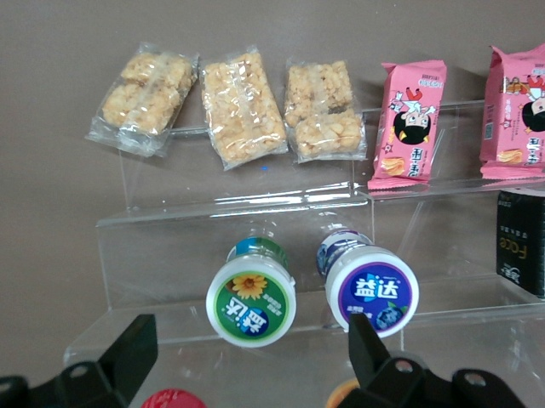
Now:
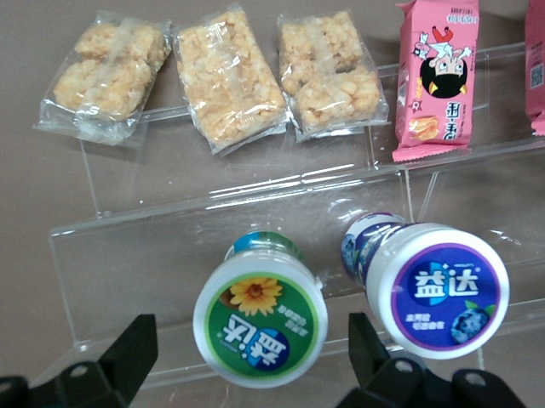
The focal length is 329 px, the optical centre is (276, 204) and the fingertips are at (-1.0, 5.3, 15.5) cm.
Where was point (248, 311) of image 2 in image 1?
[243, 295]
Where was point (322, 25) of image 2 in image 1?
[322, 72]
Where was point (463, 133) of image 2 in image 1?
[424, 173]
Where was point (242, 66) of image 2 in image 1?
[254, 101]
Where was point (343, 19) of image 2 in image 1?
[340, 68]
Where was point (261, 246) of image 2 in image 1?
[256, 250]
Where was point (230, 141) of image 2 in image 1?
[239, 161]
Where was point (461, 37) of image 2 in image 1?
[428, 98]
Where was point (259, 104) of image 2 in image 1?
[265, 135]
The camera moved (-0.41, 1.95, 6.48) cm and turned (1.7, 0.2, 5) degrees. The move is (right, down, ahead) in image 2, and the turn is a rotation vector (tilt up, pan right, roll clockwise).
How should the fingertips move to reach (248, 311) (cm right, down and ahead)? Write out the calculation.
Match in image 1: (243, 295)
Lens distortion: small
Without the rotation = (243, 295) rotated by (-1.7, -0.2, -5) degrees = (250, 308)
Shift in y = 308 − 311 = -3 px, too small to triangulate
Estimated depth ≈ 13.0 cm
Right of the camera = (x − centre x) × depth / focal length = (248 − 276) × 13.0 / 329 = -1.1 cm
Down from the camera = (y − centre y) × depth / focal length = (311 − 204) × 13.0 / 329 = 4.2 cm
From the fingertips = (right, down, depth) − fingertips = (-1.1, 4.2, 13.0) − (-1.0, 5.3, 15.5) = (-0.1, -1.1, -2.5) cm
Between the fingers? maybe
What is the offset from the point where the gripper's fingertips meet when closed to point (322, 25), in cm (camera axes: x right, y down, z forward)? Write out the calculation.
Match in image 1: (322, 72)
Lens distortion: small
Without the rotation = (322, 72) rotated by (-1.7, -0.2, -5) degrees = (309, 80)
Shift in y = 80 − 25 = 55 px
Pixels from centre = 80 − 204 = -124 px
Depth = (focal length × move down − pixels from centre × move ahead) / shift = (329 × 1.95 − (-124) × 6.48) / 55 = (641.55 − (-803.52)) / 55 = 1445.07 / 55 = 26.3 cm
Right of the camera = (x − centre x) × depth / focal length = (322 − 276) × 26.3 / 329 = 3.7 cm
Down from the camera = (y − centre y) × depth / focal length = (25 − 204) × 26.3 / 329 = -14.3 cm
From the fingertips = (right, down, depth) − fingertips = (3.7, -14.3, 26.3) − (-1.0, 5.3, 15.5) = (4.7, -19.6, 10.8) cm
Between the fingers? no
